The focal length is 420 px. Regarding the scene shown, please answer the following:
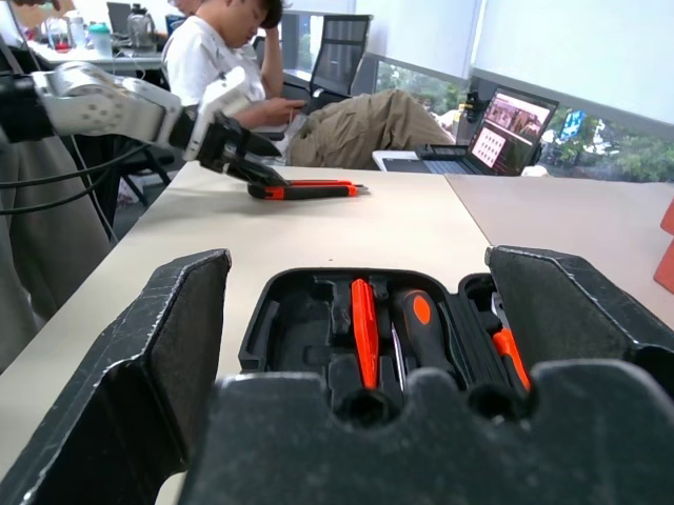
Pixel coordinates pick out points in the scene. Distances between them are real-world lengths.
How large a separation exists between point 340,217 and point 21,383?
0.343 meters

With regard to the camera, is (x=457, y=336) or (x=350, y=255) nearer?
(x=457, y=336)

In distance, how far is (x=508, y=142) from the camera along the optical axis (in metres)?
0.973

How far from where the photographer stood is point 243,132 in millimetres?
476

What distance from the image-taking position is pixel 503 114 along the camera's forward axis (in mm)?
1013

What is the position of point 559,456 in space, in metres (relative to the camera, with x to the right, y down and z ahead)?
(0.022, 0.020, 0.040)

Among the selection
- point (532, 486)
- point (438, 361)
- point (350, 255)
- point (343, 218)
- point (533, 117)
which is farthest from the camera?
point (533, 117)

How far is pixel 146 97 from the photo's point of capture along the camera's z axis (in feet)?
1.376

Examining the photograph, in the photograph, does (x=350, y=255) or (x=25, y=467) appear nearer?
(x=25, y=467)

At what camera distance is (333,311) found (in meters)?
0.310

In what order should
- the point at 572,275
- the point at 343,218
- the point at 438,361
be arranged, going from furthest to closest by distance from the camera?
the point at 343,218, the point at 438,361, the point at 572,275

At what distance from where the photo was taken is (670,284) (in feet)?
1.266

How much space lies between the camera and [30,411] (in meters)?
0.242

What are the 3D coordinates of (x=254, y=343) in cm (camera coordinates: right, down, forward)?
(-5.0, 6.1, 27.0)

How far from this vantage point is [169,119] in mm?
439

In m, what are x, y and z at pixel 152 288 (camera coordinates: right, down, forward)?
(-0.030, 0.007, 0.070)

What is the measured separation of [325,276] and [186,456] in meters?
0.273

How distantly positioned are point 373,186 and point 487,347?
1.207 ft

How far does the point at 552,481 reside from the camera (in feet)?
0.125

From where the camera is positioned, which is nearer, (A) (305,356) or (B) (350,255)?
(A) (305,356)

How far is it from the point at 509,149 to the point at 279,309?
0.841 m

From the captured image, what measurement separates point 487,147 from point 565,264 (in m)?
1.081

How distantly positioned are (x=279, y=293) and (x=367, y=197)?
27.5 centimetres
